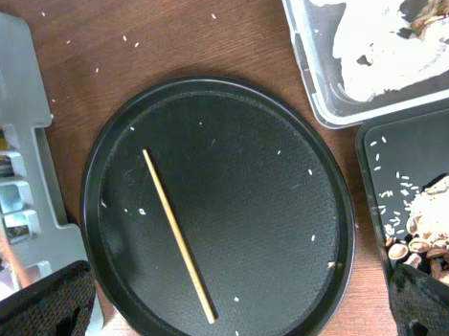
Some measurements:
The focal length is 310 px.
1. right of the claw: the wooden chopstick at pixel (182,246)? Write 1 for yes and 0 for no.
0
2. Along the line the hand is pointing, how far ahead of the fingertips does the wooden chopstick at pixel (182,246) lie? Roughly is fine.
It's 10 inches.
